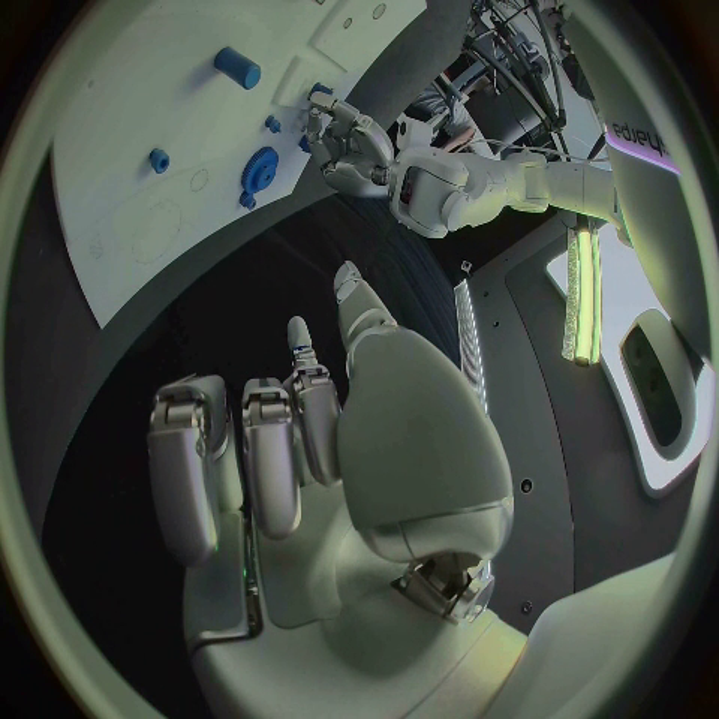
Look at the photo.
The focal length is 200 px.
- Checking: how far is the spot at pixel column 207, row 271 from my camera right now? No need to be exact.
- 0.3 m
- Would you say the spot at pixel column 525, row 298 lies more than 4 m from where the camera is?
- no
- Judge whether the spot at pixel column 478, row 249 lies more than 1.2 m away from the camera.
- yes
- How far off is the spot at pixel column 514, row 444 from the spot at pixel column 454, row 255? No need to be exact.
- 2.4 m
